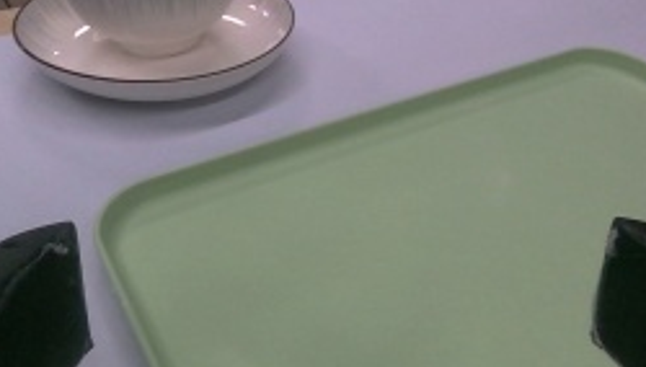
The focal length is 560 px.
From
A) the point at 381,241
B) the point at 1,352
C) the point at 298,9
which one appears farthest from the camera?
the point at 298,9

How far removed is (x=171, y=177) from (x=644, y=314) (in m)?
0.223

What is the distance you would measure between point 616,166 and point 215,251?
9.01 inches

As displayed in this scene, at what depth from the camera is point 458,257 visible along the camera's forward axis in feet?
0.853

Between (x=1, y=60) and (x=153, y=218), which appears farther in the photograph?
(x=1, y=60)

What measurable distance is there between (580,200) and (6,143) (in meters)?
0.311

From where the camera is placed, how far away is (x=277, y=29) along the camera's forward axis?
381 mm

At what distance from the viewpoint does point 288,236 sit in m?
0.260

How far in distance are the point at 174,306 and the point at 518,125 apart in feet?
0.765

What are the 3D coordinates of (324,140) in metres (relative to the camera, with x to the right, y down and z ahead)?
(0.000, -0.023, 0.314)

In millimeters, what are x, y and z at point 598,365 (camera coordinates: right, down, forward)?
(107, 71, 223)

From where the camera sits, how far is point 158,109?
338 millimetres

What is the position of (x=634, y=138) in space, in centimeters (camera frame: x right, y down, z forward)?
(18.6, -2.7, 35.1)

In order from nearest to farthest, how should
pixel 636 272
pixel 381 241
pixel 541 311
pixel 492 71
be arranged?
pixel 636 272
pixel 541 311
pixel 381 241
pixel 492 71

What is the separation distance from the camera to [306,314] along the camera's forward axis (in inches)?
8.93

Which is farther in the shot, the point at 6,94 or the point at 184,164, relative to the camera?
the point at 6,94

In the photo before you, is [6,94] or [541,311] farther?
[6,94]

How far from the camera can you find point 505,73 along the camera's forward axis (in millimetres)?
378

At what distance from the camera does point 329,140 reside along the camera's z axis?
31.5cm

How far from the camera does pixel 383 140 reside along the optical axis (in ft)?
1.060

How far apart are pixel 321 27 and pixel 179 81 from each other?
0.166 meters

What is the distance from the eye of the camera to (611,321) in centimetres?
9.1

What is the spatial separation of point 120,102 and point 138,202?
10.6 centimetres
